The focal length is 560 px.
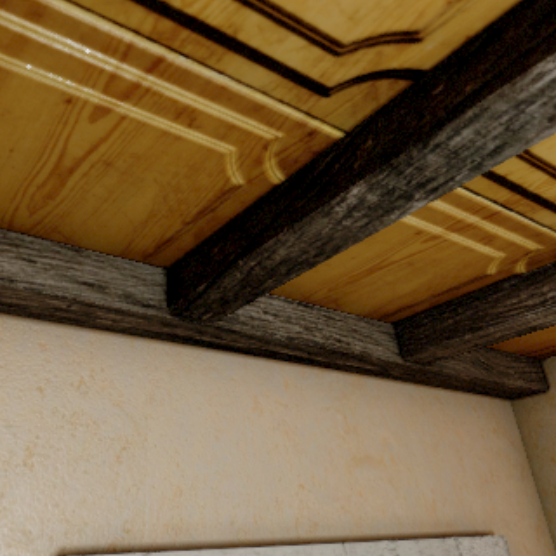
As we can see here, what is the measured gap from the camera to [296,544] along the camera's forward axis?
1529mm

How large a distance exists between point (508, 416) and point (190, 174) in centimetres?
195

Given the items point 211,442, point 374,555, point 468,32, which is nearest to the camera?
point 468,32

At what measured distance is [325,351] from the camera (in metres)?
1.69

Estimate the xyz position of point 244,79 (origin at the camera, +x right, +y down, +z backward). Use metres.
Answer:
(-0.05, -0.30, -0.81)

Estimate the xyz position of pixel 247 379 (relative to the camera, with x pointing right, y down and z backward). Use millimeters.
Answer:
(-99, 286, -1624)

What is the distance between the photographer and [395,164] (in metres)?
0.87

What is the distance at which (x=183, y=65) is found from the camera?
2.53 feet

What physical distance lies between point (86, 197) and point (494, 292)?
3.83 ft

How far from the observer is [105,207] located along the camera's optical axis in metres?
1.08

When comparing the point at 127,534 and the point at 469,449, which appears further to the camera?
the point at 469,449

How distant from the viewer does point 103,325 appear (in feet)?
4.39

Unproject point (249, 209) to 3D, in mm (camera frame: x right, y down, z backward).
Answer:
(-66, -145, -1141)

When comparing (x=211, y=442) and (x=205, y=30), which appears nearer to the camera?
(x=205, y=30)

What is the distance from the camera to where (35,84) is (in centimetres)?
76

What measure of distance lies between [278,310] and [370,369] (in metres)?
0.49

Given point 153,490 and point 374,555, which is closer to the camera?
point 153,490

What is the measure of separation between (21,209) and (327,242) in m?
0.61

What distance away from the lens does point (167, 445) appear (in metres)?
1.38

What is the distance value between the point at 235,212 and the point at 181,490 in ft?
2.28

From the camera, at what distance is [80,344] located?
1.32 m

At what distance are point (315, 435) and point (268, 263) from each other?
77 centimetres

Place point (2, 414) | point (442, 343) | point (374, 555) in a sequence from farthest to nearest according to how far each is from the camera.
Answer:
1. point (442, 343)
2. point (374, 555)
3. point (2, 414)
